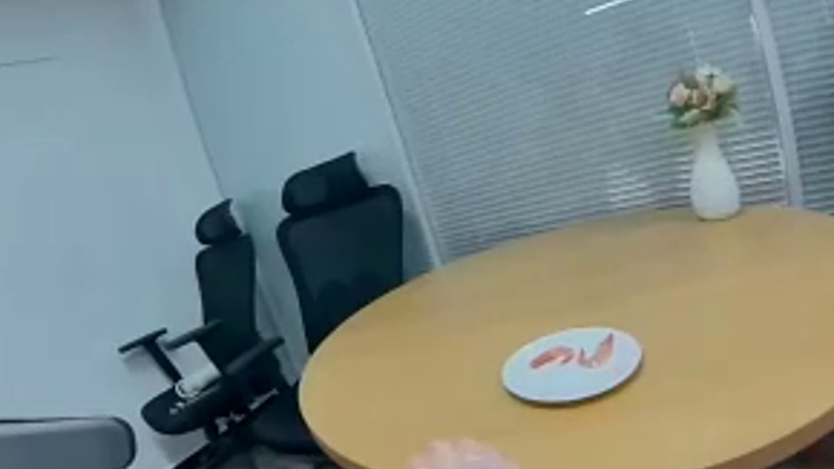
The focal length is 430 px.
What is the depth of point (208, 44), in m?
1.674
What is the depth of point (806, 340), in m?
0.345
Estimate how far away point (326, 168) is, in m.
1.467
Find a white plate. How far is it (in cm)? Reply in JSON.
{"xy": [559, 381], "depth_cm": 43.5}
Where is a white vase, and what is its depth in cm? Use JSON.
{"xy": [711, 179], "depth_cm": 77.5}
